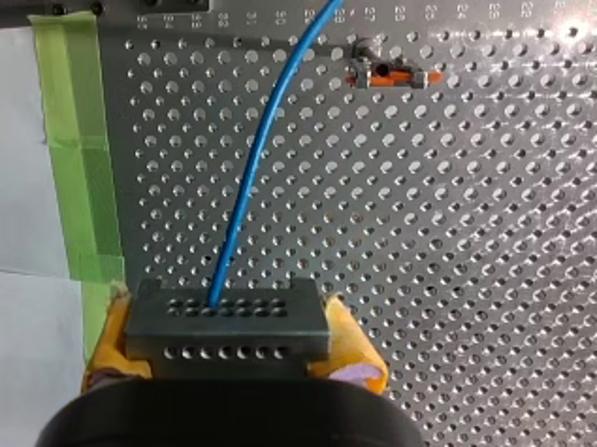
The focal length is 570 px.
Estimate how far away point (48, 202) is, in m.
0.478
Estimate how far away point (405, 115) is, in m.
0.406
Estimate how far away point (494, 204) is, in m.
0.420
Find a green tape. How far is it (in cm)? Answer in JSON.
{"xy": [66, 33], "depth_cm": 42.3}
